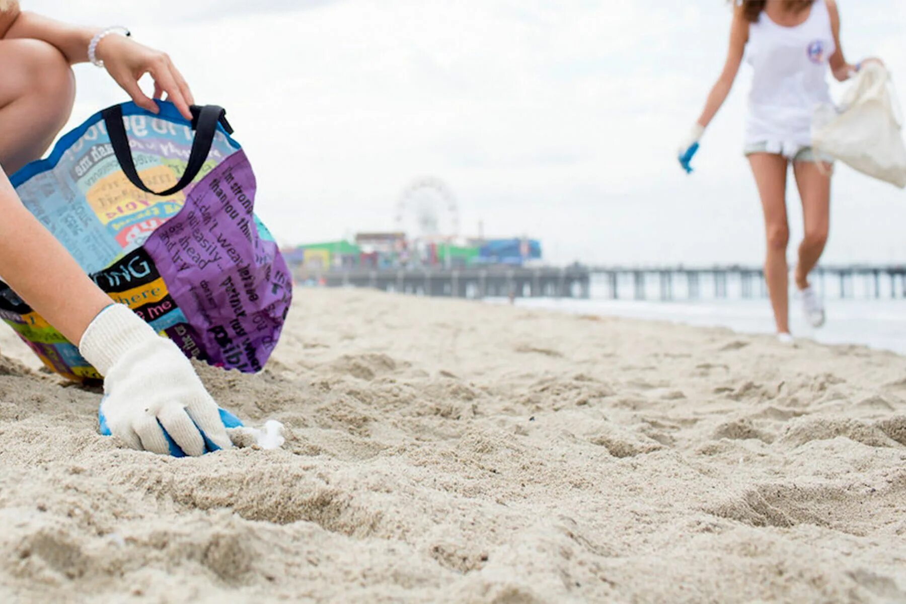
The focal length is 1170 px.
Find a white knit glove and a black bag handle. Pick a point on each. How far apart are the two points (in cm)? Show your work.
White knit glove: at (149, 386), depth ≈ 120.0 cm
Black bag handle: at (195, 156), depth ≈ 148.6 cm
Difference in the image plane ≈ 27.2 cm
Depth difference = 148.6 - 120.0 = 28.6 cm
Distance = √(difference in the image plane² + depth difference²) = √(27.2² + 28.6²) = 39.5 cm
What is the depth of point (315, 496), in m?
1.089
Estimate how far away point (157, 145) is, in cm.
154.5
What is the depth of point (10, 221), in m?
1.211
